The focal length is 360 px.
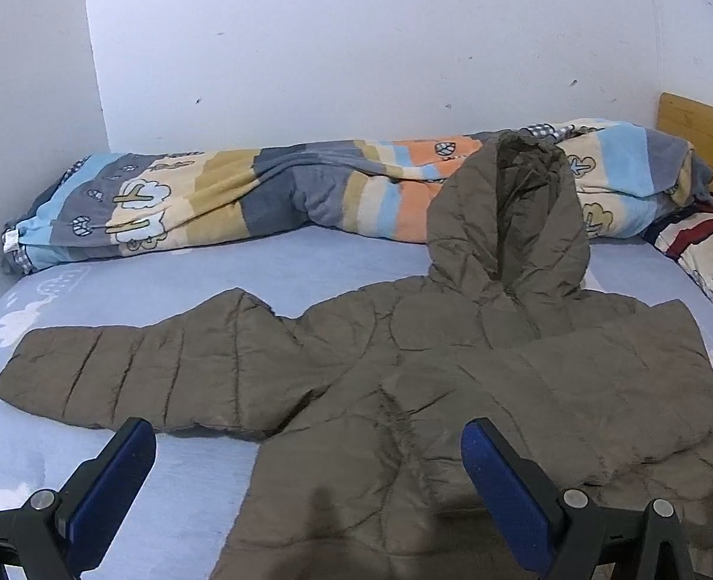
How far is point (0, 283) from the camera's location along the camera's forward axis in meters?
0.53

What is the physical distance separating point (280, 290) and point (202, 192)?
0.867ft

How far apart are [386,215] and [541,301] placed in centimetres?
28.6

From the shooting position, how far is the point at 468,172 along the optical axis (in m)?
0.44

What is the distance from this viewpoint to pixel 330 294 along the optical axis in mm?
485

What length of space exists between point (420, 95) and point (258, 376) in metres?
0.94

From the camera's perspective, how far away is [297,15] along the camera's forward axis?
0.79m

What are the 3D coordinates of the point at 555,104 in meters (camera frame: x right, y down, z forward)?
(0.633, -0.578, 0.899)

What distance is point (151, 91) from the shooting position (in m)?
0.88

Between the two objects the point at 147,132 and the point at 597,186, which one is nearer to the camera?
the point at 597,186

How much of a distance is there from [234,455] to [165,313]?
26.4 centimetres

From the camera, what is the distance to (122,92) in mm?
868

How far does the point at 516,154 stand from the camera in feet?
1.68

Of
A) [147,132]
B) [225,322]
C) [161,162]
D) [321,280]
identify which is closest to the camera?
[225,322]

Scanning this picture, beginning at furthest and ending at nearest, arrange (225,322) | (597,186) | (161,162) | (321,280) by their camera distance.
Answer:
(161,162)
(597,186)
(321,280)
(225,322)

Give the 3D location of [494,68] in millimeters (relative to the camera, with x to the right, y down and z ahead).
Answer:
(422, -645, 861)

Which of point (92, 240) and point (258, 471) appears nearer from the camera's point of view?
point (258, 471)

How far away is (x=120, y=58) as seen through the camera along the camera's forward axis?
803mm

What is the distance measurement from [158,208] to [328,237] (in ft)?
1.07

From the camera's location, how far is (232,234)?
0.61 m

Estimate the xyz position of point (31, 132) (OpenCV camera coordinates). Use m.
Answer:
(-0.820, -0.441, 0.591)

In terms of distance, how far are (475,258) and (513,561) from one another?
334 millimetres

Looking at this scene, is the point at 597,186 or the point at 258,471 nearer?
the point at 258,471
